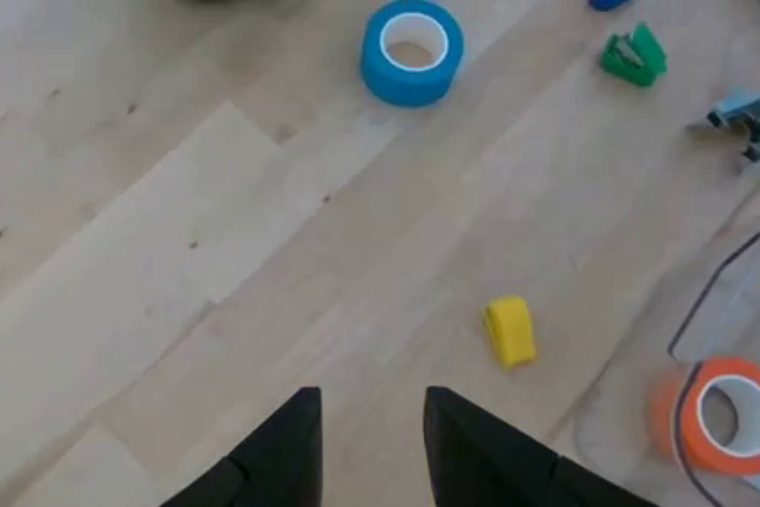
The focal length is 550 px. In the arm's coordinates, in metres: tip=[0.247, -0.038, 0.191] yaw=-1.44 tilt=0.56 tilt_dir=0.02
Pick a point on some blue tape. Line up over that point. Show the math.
Blue tape: at (412, 53)
Going straight down, the gripper lands at: (313, 419)
Offset right in the picture ≈ 0.063 m
Offset up in the picture ≈ 0.233 m
Picture right, in the arm's axes = (cos(yaw), sin(yaw)) = (cos(-1.44), sin(-1.44)) = (0.130, -0.991)
Picture up, in the arm's axes = (-sin(yaw), cos(yaw)) = (0.991, 0.130)
Move = offset right × picture right + offset up × picture up = 0.063 × (0.130, -0.991) + 0.233 × (0.991, 0.130) = (0.239, -0.032) m
Target = tip + move = (0.247, -0.038) + (0.239, -0.032) = (0.486, -0.070) m
Distance to move = √(0.239² + (-0.032)²) = 0.241 m
Lined up before the move (within 0.02 m)? 0.241 ≥ 0.02, so no
